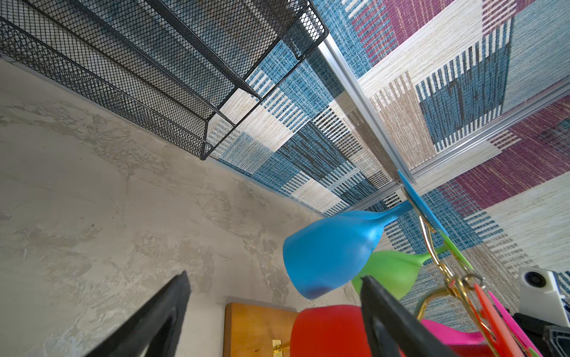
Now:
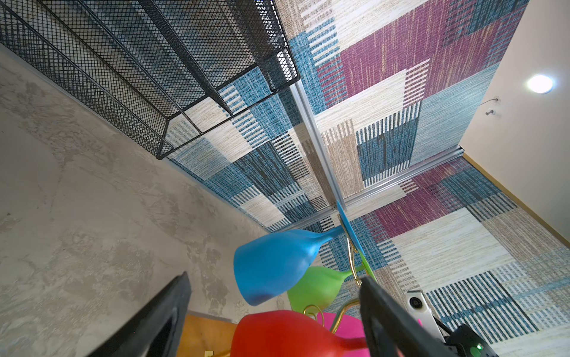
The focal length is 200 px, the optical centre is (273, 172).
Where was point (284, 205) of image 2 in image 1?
[338, 187]
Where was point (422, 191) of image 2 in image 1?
[527, 142]
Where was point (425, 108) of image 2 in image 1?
[521, 26]
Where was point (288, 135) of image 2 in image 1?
[329, 109]
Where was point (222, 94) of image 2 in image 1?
[252, 82]
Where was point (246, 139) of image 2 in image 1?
[285, 124]
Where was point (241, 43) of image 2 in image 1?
[259, 20]
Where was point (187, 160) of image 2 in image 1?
[232, 157]
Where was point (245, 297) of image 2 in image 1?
[299, 289]
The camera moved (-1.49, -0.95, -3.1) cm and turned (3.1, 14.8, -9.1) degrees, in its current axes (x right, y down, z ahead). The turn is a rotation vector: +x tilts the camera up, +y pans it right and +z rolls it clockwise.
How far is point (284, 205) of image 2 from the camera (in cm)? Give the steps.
Match in image 1: (338, 187)
Lens distortion: small
Without the rotation = (338, 187) rotated by (-3.1, -14.8, 9.1) degrees = (281, 203)
Disparity in x = 281 - 284 = -3 px, too small to triangulate
Estimated depth ~ 91.8 cm
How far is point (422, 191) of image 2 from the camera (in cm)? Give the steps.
Match in image 1: (527, 142)
Lens distortion: small
Without the rotation = (527, 142) rotated by (-3.1, -14.8, 9.1) degrees = (424, 186)
Disparity in y = 186 - 191 = -5 px, too small to triangulate
Estimated depth ~ 89.6 cm
